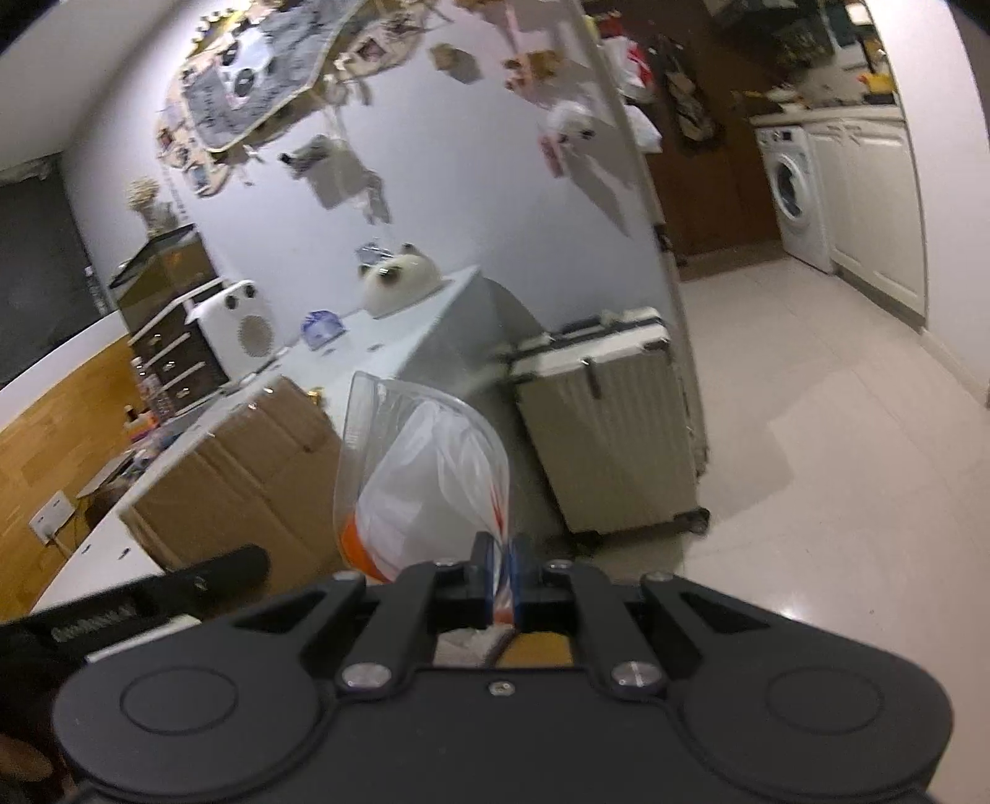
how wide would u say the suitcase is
about 34.2 centimetres
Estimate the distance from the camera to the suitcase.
about 96.5 centimetres
